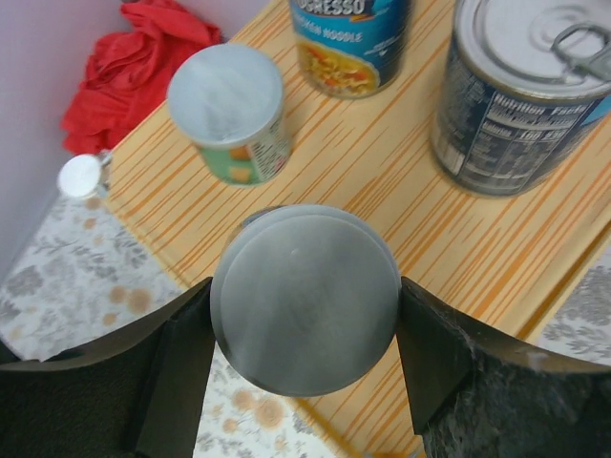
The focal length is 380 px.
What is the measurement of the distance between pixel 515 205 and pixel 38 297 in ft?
2.30

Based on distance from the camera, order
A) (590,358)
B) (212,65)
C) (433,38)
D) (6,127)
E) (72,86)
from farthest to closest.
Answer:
(72,86) > (6,127) > (590,358) > (433,38) > (212,65)

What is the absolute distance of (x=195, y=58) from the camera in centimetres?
22.0

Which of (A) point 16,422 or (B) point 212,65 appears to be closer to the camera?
(A) point 16,422

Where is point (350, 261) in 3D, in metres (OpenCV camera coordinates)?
(0.013, 0.009, 0.121)

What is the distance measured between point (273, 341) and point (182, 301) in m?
0.03

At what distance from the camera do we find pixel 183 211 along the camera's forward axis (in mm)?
269

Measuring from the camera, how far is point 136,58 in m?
0.66

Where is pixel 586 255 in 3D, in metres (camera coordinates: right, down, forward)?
(0.166, 0.013, 0.221)

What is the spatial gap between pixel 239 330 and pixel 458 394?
0.07 metres

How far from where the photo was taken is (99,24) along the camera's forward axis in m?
0.68

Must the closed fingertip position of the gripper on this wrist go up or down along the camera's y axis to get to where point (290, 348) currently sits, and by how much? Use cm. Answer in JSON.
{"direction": "down", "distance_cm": 1.8}

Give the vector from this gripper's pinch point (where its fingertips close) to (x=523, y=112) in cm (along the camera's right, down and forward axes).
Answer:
(9.3, -7.1, 1.0)

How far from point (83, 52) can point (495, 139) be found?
75.7 centimetres

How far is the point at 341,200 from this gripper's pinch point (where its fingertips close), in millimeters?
122

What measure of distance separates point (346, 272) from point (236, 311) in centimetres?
3.7

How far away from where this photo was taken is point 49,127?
26.16 inches

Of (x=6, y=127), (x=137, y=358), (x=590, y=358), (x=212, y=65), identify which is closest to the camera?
(x=137, y=358)

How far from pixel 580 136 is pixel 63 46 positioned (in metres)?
0.77

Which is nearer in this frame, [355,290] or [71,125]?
[355,290]

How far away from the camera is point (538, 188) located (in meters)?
0.24

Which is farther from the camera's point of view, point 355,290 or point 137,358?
point 355,290

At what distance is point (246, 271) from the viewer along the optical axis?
11.7 cm

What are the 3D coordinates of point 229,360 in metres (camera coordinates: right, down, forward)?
(-0.026, 0.041, 0.120)

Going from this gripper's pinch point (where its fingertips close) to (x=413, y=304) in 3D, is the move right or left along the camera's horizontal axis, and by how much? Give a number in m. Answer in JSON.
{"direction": "right", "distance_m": 0.032}

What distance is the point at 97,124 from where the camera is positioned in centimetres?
65.3

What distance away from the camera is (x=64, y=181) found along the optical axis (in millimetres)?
282
